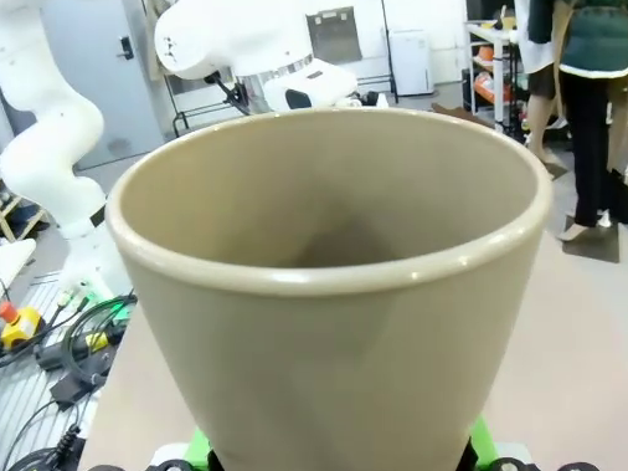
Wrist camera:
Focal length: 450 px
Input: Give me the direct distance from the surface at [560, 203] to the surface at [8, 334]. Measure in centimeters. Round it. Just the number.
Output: 236
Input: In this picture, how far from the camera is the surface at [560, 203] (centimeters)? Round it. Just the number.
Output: 210
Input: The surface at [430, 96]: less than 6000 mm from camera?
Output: yes
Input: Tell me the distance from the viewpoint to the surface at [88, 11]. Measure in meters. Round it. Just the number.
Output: 3.19
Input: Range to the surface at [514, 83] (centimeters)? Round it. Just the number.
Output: 260
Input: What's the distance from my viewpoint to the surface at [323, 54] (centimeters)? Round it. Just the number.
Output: 377
